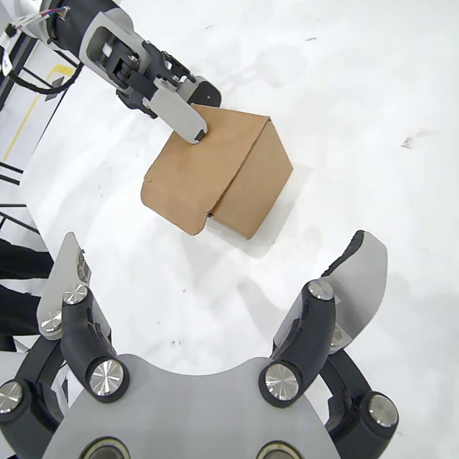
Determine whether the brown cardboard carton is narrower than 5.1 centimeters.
no
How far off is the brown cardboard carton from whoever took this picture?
approximately 16.8 centimeters
